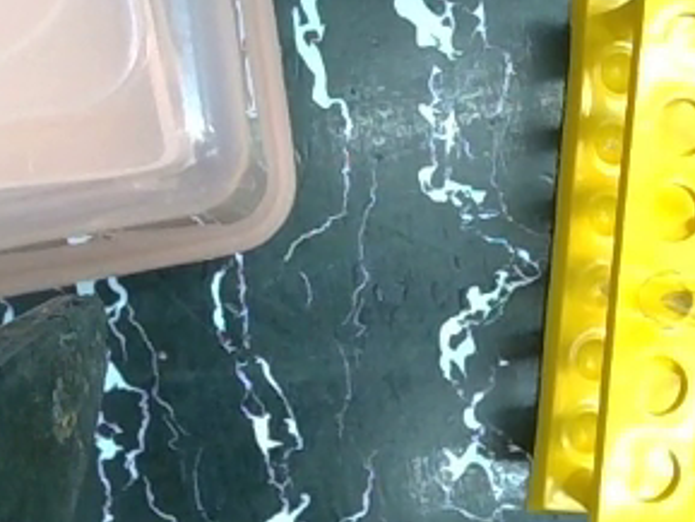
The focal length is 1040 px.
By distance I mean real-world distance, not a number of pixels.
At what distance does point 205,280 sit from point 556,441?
164mm

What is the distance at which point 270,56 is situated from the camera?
340 millimetres

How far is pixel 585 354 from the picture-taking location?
42.3 cm

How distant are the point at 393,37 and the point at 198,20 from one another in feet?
0.72

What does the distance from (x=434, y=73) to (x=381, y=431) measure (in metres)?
0.16

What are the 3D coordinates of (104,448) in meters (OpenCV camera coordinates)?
(-0.101, 0.079, 0.454)

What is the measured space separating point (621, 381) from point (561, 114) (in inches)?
5.58

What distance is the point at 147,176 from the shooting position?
247mm

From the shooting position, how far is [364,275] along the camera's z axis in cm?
45.9

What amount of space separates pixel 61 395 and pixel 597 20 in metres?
0.36

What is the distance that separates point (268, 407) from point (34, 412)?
1.089 ft

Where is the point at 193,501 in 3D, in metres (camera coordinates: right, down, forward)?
(-0.064, 0.102, 0.457)

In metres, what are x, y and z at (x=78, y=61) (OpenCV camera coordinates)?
(-0.060, -0.045, 0.237)

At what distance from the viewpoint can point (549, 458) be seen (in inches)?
16.97

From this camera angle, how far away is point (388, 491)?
1.519 feet

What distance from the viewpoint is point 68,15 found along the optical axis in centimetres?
23.7

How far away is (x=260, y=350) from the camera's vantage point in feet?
1.50

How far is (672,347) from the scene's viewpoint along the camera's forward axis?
37.6 cm
